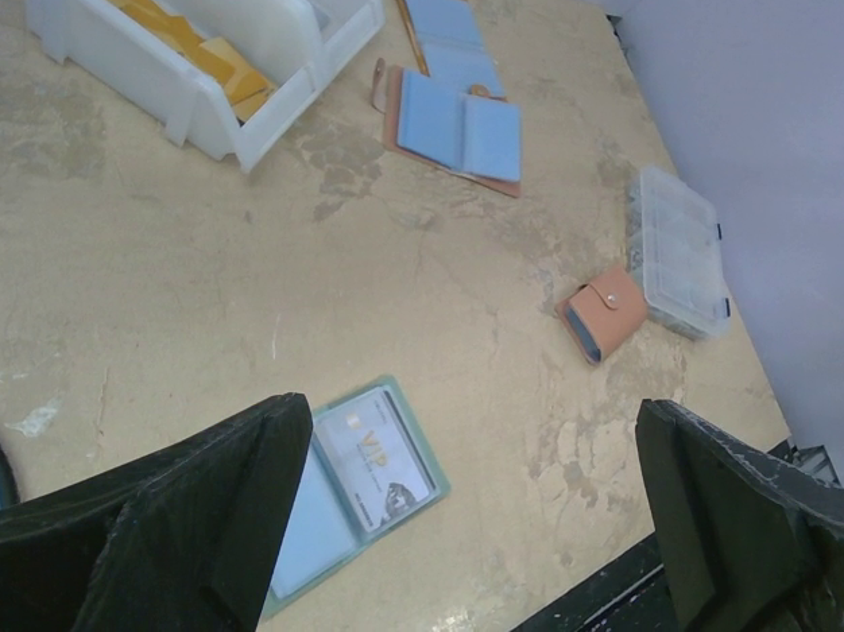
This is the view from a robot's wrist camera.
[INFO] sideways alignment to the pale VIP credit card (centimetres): left: 9.5
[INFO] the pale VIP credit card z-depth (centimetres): 42.6
